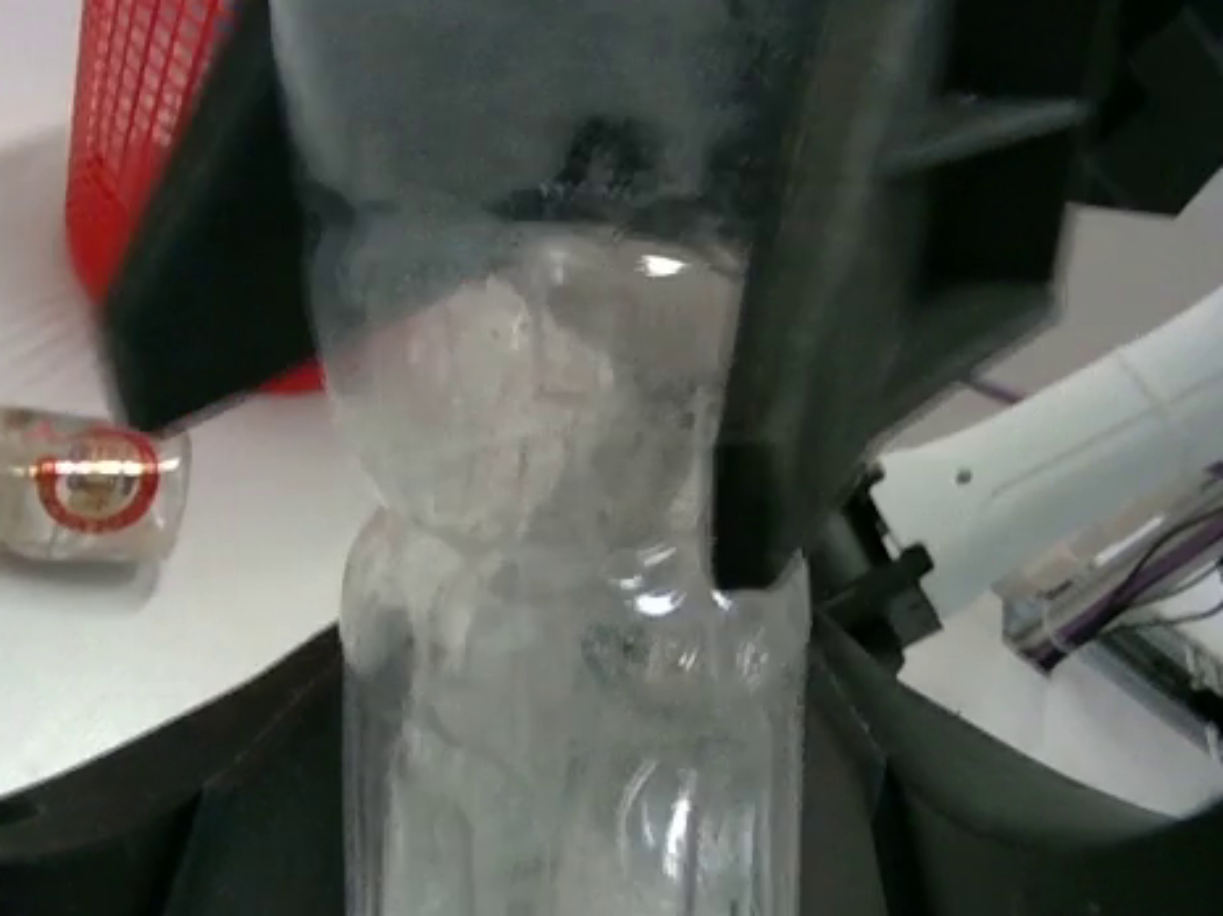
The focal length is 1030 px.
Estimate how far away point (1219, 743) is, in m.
0.887
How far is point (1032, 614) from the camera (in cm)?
78.9
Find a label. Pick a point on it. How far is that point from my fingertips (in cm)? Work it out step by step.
Where the fingertips would meet: pixel (579, 622), depth ~ 14.9 cm
Label: pixel (101, 483), depth ~ 38.1 cm
Ahead = object depth - fingertip depth = 38.1 - 14.9 = 23.2 cm
Right of the fingertips ~ -18.8 cm
Down from the fingertips ~ -2.6 cm
Straight-line distance = sqrt(ahead**2 + right**2 + down**2) = sqrt(23.2**2 + (-18.8)**2 + (-2.6)**2) = 30.0 cm
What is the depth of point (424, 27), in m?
0.094
